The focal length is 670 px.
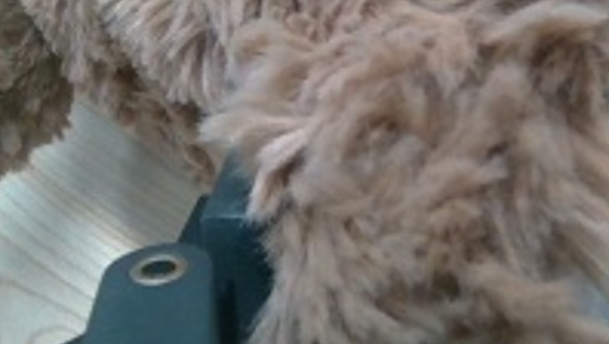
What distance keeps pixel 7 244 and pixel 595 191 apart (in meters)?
0.198

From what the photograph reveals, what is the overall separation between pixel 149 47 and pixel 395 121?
0.129ft

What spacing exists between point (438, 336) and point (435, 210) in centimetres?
1.2

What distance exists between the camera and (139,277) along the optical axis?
0.072 meters

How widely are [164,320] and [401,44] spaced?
3.5cm

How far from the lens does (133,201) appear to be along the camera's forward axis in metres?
0.207

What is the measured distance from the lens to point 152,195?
206 millimetres

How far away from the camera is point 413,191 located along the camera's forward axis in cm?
6.3

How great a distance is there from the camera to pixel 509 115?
0.203ft

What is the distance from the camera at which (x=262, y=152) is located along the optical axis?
0.230 ft

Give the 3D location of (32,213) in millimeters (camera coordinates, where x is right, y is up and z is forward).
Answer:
(-86, -13, 224)

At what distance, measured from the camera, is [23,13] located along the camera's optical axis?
0.138 metres

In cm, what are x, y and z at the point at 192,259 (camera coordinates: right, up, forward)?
(-1.2, -0.9, 7.3)

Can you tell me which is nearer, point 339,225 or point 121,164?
point 339,225

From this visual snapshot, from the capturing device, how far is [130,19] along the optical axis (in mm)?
91

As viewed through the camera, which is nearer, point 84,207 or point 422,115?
point 422,115

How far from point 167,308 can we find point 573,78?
4.5 centimetres

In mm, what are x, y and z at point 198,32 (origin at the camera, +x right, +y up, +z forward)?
(-13, 18, 84)

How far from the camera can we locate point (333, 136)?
0.066 m

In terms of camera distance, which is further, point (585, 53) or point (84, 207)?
point (84, 207)
